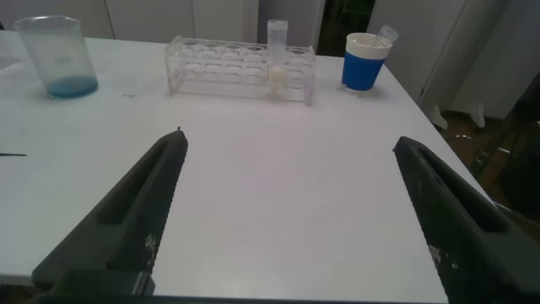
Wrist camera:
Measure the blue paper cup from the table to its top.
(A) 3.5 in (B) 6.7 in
A
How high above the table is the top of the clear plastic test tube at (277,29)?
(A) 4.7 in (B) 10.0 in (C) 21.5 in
A
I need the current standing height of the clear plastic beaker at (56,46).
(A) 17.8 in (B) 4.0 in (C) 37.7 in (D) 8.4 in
B
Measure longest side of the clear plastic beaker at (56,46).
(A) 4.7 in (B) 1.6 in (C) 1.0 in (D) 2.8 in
A
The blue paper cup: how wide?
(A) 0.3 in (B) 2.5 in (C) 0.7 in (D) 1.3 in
B
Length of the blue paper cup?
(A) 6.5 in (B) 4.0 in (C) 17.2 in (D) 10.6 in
B
